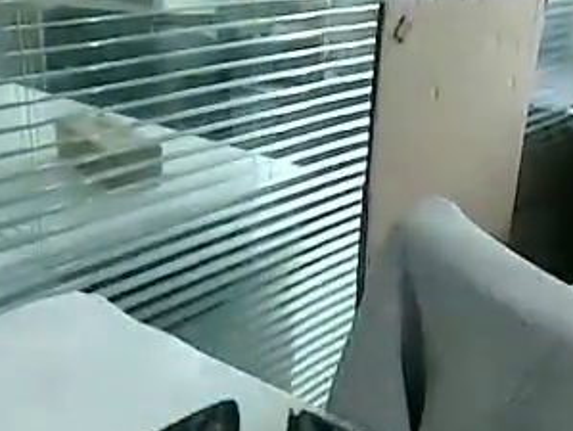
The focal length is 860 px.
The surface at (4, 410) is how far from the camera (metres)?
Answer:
Around 0.68 m.
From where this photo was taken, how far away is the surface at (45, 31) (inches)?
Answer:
That's 33 in.
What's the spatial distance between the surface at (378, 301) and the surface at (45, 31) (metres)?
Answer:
It's about 0.43 m.
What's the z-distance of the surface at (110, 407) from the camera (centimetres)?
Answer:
Approximately 69 cm.
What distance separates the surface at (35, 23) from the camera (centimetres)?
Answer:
Approximately 83 cm.
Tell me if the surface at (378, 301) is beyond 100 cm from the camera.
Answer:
No
